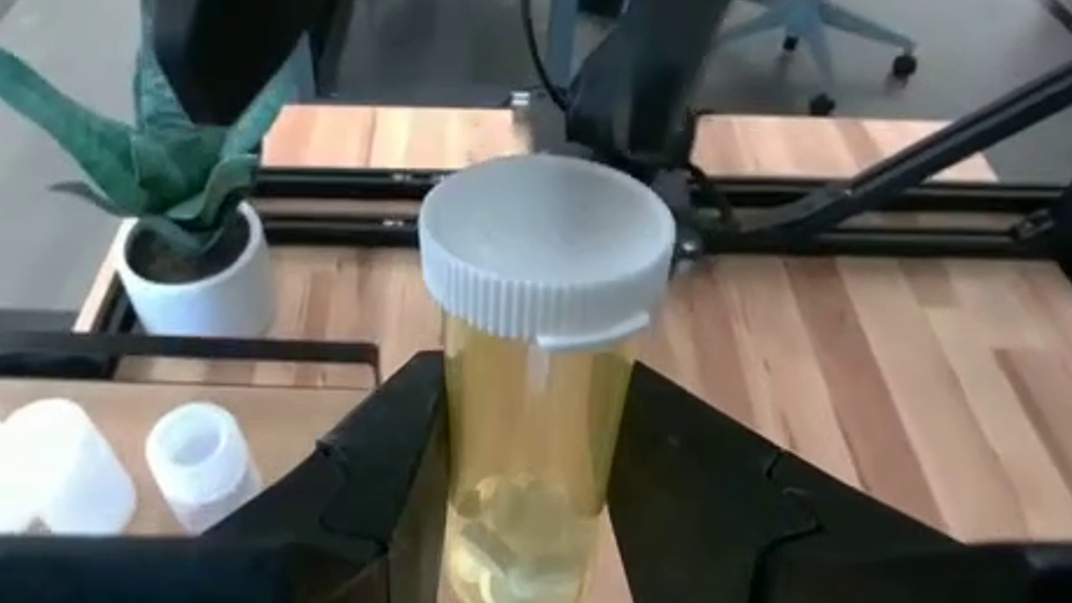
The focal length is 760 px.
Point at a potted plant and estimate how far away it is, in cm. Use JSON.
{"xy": [169, 169], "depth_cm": 42.5}
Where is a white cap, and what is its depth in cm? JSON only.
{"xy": [547, 230], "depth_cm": 8.6}
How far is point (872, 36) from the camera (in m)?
2.28
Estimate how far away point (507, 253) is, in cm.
8.2
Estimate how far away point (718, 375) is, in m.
0.53
